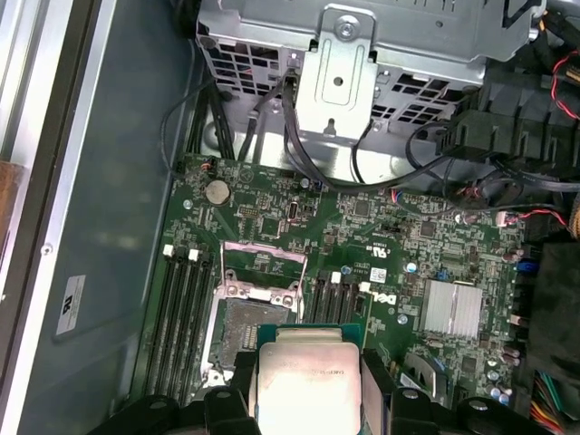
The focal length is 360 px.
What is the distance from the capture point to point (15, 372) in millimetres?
148

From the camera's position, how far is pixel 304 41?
0.233 metres

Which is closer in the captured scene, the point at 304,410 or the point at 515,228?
the point at 304,410

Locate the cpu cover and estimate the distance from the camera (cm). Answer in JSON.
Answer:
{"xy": [264, 259], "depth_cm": 30.2}

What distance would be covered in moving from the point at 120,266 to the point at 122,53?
5.21 inches

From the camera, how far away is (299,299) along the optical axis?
29.5 centimetres

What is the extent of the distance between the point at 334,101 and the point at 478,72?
0.098m

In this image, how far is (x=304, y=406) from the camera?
0.481 ft

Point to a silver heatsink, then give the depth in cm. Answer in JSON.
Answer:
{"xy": [452, 309], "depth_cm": 29.1}

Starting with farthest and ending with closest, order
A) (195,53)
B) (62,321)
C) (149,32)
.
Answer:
(195,53), (149,32), (62,321)

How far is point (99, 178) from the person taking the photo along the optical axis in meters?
0.183

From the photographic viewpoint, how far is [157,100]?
249 millimetres

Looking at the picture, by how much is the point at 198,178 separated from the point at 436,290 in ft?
0.717

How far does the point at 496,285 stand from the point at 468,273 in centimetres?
2.6

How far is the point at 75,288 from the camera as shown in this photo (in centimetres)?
19.0

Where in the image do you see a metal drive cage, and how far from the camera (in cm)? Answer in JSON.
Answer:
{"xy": [340, 73], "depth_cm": 23.1}

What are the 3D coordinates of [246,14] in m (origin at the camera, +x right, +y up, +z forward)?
(-0.027, 0.135, 0.233)

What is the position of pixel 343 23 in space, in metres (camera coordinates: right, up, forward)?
(0.036, 0.129, 0.233)

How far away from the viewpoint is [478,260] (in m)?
0.303

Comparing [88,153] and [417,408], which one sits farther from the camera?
[88,153]
